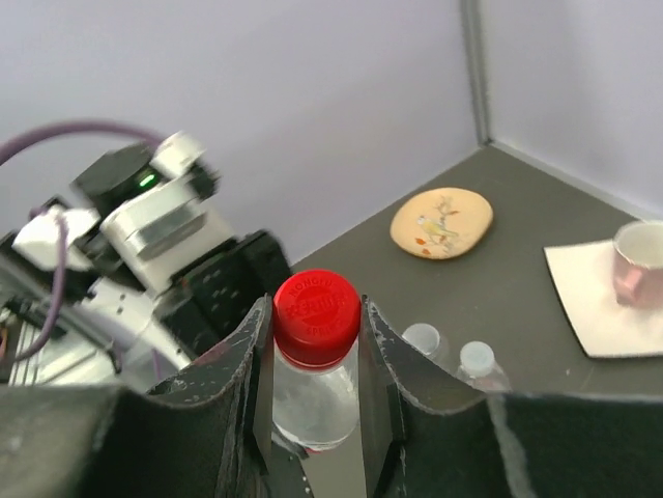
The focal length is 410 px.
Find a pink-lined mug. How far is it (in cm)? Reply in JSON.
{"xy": [638, 239], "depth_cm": 56.2}
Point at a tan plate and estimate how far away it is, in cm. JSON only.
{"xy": [440, 223], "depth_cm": 84.5}
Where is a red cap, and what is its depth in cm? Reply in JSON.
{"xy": [316, 303], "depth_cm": 13.4}
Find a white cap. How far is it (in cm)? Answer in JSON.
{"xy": [478, 357], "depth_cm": 40.1}
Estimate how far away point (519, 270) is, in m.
0.714
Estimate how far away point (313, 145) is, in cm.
84.4
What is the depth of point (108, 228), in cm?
20.4
